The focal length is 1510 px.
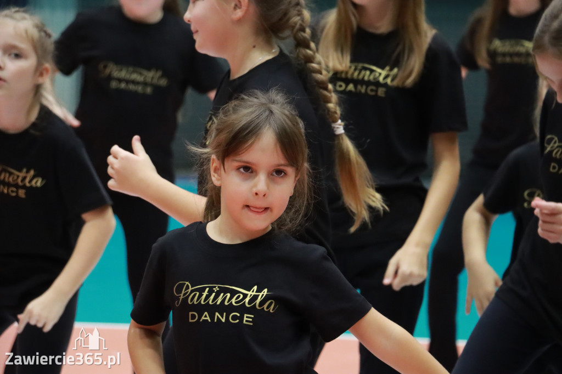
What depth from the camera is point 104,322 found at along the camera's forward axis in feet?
30.0

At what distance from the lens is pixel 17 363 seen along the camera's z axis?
530 cm

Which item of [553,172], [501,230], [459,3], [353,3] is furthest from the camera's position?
[459,3]

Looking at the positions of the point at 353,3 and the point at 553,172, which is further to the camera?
the point at 353,3

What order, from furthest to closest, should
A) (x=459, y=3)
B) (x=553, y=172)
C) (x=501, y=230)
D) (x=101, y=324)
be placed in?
(x=459, y=3) > (x=501, y=230) > (x=101, y=324) > (x=553, y=172)

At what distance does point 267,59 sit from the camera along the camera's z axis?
13.8 feet

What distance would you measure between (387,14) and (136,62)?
2.10 metres

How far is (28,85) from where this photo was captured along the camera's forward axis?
554cm

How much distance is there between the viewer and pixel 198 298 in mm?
3510

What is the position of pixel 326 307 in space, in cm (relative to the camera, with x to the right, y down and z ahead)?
(10, 28, 346)

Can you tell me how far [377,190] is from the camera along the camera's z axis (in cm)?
541

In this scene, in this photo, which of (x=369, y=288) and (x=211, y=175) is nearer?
(x=211, y=175)

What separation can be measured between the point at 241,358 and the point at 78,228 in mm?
2325

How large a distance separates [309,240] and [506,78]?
3899 mm

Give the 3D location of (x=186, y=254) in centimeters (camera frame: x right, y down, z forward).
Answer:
(-22, 16, 359)

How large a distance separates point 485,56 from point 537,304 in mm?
3313

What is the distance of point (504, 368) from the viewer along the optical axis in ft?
15.3

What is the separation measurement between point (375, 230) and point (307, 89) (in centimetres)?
115

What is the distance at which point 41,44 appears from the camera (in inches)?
223

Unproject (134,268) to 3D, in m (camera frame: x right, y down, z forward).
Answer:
(-0.68, 0.38, 6.99)

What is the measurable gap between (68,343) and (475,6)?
45.6 feet

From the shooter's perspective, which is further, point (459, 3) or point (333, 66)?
point (459, 3)

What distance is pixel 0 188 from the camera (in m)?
5.43
